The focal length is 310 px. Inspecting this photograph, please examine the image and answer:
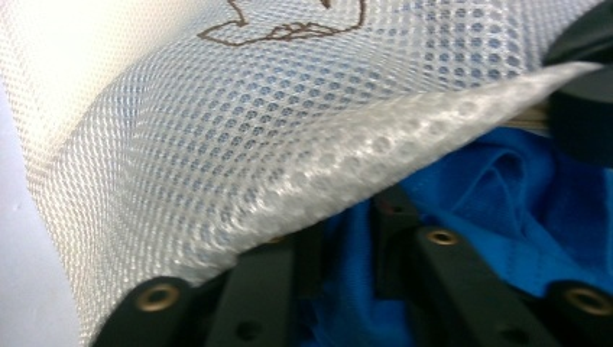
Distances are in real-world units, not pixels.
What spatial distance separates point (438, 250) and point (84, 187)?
0.15m

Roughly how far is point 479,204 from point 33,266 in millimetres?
199

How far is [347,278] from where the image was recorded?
0.286 ft

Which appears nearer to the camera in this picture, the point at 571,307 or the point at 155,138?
the point at 571,307

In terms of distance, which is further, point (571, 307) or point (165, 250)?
point (165, 250)

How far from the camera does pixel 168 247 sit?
0.08m

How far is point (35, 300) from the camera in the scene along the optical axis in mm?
143

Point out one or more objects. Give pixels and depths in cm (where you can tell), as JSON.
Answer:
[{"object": "mesh bag", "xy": [217, 166]}, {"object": "blue cloth", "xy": [506, 210], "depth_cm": 11.0}]

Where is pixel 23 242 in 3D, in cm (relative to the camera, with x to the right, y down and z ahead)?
(-13.8, 3.4, 15.2)

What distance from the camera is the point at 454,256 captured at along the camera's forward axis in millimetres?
66

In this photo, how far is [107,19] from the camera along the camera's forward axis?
0.20 metres

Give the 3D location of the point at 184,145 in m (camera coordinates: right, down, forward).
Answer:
(-0.034, -0.008, 0.089)

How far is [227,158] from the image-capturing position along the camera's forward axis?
83mm

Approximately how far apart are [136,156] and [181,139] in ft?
0.07

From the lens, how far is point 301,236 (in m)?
0.08

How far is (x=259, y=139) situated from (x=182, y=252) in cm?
3.5

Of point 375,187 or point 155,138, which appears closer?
point 375,187

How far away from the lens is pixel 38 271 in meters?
0.15
